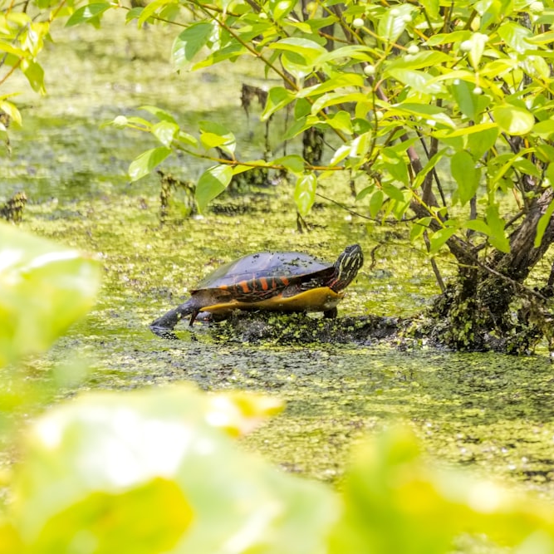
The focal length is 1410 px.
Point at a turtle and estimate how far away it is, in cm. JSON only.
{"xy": [269, 286], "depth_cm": 135.8}
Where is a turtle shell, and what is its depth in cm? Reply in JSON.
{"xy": [264, 273], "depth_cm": 136.5}
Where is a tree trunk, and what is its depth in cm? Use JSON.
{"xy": [504, 293], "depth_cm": 123.9}
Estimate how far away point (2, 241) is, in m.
0.57
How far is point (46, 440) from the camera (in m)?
0.55
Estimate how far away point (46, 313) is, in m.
0.57
